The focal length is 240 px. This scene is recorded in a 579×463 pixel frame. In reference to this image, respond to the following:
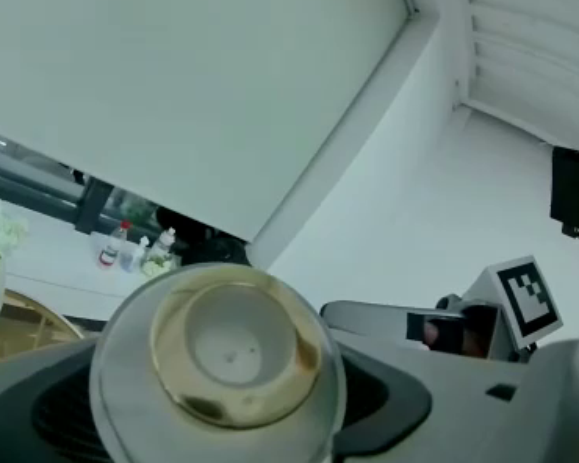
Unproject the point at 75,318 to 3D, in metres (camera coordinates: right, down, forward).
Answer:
(-0.890, 0.404, 0.719)

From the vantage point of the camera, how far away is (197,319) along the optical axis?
77mm

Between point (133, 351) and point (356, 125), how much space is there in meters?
1.512

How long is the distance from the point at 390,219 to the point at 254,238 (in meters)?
1.415

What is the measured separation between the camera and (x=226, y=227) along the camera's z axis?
49.25 inches

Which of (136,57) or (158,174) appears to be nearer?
(136,57)

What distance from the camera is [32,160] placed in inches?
25.09

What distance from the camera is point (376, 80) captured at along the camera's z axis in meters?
1.350

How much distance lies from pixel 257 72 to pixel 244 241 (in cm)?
95.0

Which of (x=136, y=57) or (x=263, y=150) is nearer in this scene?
(x=136, y=57)

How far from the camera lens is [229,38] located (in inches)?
28.24

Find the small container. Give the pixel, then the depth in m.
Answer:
[226,376], 0.075 m

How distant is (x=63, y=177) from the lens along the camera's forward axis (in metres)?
0.770

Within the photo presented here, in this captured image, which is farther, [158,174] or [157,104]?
[158,174]

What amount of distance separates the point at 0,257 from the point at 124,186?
0.610m

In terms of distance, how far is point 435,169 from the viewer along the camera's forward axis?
2.157m

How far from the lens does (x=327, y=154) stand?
1.385 metres

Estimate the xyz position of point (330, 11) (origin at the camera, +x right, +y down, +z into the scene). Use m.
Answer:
(0.272, -1.044, 0.921)
